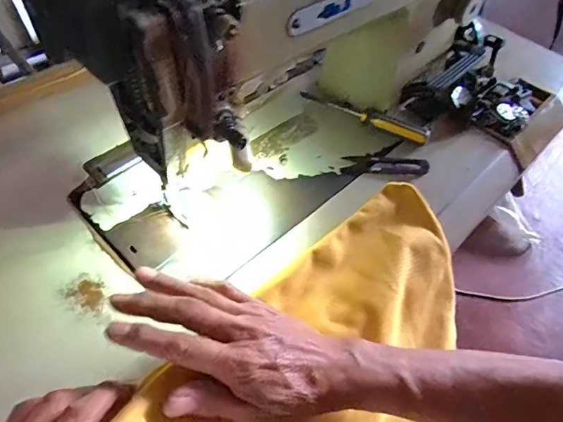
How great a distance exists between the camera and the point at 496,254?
1.299m

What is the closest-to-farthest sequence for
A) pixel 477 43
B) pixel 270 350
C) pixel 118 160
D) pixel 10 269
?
pixel 270 350 → pixel 10 269 → pixel 118 160 → pixel 477 43

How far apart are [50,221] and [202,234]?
147 millimetres

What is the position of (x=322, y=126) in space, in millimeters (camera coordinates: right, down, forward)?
(51, -105, 515)

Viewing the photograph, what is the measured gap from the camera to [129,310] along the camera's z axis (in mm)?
280

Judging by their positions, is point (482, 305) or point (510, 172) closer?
point (510, 172)

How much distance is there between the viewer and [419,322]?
40.9 centimetres

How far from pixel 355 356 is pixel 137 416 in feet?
0.494

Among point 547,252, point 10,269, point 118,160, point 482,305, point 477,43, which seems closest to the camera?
point 10,269

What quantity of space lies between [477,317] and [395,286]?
89.0 centimetres

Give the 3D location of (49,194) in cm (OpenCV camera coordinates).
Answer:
(-23.3, -1.7, 44.2)

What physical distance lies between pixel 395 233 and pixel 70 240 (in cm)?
31.3

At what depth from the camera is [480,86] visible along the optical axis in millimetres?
558

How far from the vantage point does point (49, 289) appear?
380 mm

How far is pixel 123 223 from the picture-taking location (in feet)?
1.377

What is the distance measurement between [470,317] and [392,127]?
0.830 m

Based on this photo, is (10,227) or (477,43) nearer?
(10,227)

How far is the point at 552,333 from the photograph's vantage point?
1155 millimetres

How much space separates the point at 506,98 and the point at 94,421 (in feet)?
1.857

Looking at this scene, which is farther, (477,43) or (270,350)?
(477,43)

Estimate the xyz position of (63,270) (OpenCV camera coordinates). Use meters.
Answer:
(-0.194, 0.054, 0.389)

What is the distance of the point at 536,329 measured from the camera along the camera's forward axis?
1.158 m

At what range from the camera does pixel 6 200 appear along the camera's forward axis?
444mm
